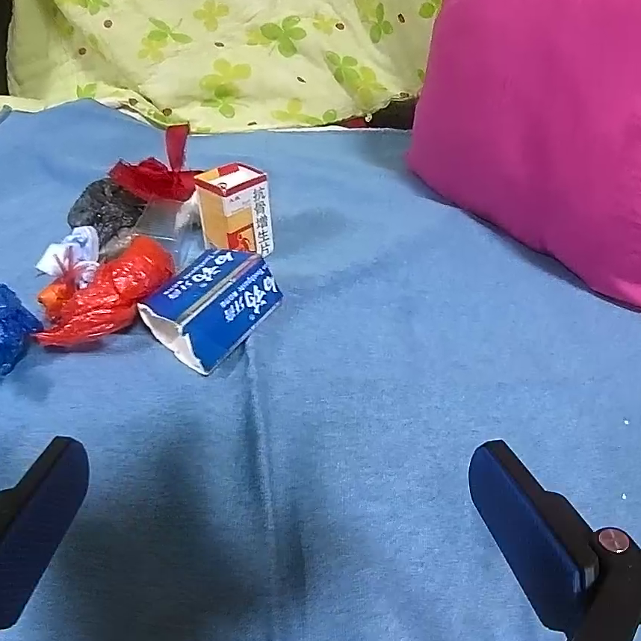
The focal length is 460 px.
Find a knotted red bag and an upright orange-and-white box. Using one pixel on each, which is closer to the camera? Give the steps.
Knotted red bag: at (156, 174), depth: about 46.6 cm
Upright orange-and-white box: at (237, 219), depth: about 38.3 cm
Comparison: 38.3 < 46.6
Closer: upright orange-and-white box
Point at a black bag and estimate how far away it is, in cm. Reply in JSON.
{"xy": [107, 212], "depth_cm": 43.4}
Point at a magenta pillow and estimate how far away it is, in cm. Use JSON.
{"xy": [580, 99], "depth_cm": 30.0}
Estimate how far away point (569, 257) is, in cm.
37.9
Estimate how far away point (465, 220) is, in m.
0.463
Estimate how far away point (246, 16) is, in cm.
84.4
